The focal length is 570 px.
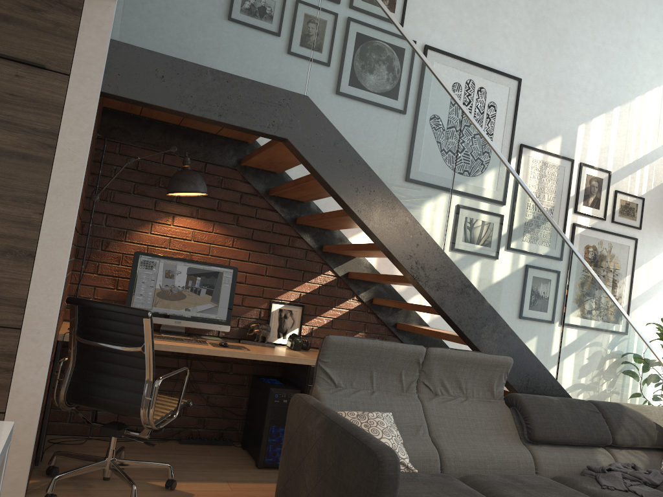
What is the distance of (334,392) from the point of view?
3080 millimetres

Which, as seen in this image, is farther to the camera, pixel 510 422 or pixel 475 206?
pixel 475 206

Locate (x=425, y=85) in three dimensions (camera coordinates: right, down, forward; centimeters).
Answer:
(58, -101, 355)

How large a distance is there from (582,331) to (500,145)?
191 centimetres

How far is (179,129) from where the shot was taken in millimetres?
4094

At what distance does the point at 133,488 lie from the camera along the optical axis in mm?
2781

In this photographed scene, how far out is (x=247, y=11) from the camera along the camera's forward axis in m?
3.12

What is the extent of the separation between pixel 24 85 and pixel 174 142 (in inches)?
62.1

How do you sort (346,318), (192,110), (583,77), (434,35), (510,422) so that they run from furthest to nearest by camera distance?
(583,77), (434,35), (346,318), (510,422), (192,110)

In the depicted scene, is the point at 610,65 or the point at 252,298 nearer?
the point at 252,298

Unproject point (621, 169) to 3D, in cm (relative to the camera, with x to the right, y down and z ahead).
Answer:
(292, -79, 579)

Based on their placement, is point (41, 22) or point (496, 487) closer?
point (41, 22)

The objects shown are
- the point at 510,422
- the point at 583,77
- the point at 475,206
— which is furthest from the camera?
the point at 583,77

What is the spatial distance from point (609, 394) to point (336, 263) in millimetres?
2214

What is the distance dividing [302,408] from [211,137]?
2.19 meters

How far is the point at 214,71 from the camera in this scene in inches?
118

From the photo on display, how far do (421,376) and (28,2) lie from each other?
108 inches

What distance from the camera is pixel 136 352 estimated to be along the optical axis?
2.87 metres

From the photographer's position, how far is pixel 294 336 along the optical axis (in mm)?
4239

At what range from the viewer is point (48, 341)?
2.55 metres

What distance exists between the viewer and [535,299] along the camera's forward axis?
388cm

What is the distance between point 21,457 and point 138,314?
0.78m

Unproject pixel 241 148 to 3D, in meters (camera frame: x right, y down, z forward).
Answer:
(-0.67, -0.74, 4.27)
